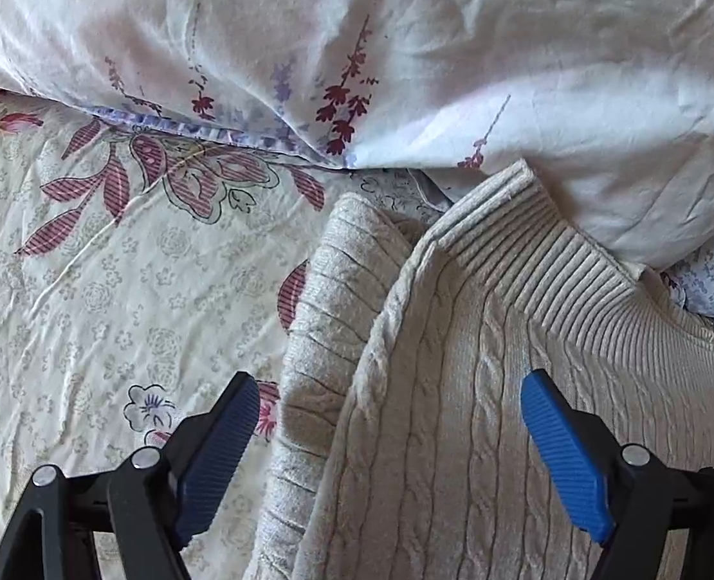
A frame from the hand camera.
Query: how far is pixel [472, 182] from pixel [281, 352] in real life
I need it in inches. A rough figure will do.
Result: 4 inches.
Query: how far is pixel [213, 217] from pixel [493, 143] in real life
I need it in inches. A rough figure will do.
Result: 5 inches.
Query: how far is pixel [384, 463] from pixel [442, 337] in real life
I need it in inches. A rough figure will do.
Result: 2 inches.
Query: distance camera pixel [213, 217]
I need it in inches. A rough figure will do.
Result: 7 inches.
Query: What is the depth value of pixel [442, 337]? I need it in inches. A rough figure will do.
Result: 6 inches.
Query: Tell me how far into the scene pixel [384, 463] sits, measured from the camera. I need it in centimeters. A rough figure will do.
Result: 12 centimeters.
